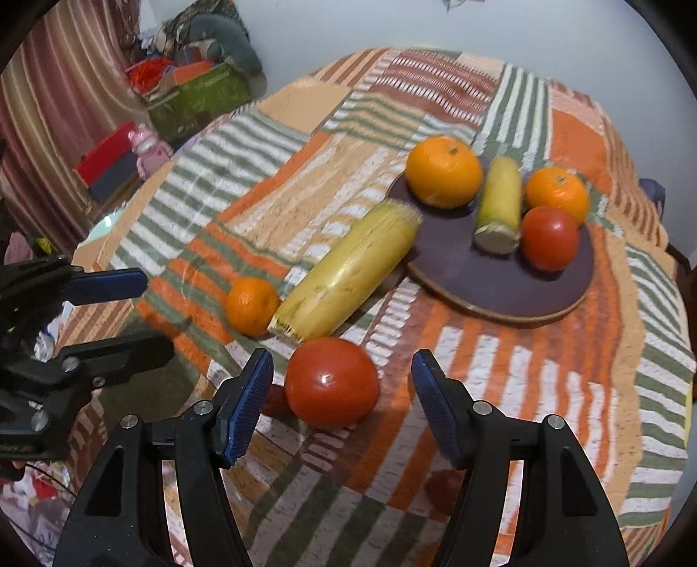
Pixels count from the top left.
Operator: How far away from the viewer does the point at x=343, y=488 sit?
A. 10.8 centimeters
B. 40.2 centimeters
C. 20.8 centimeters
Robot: A
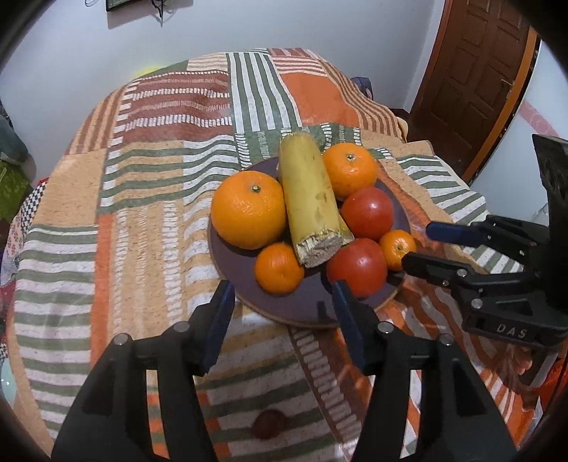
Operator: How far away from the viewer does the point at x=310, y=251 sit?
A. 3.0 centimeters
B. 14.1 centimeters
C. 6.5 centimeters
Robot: B
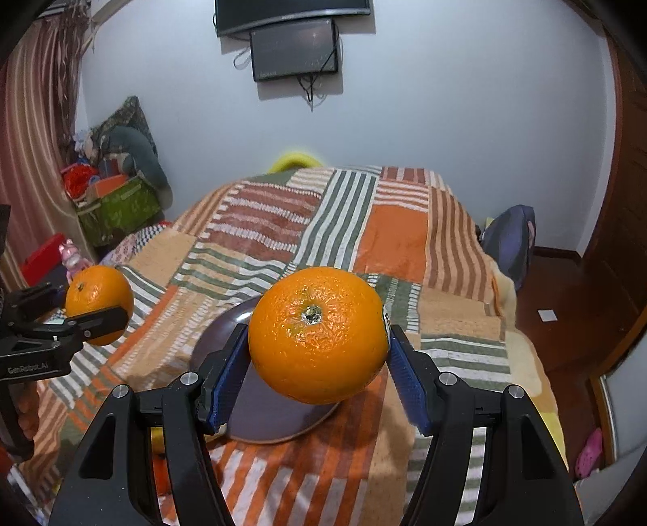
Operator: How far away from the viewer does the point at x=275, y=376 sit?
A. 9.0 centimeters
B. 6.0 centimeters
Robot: A
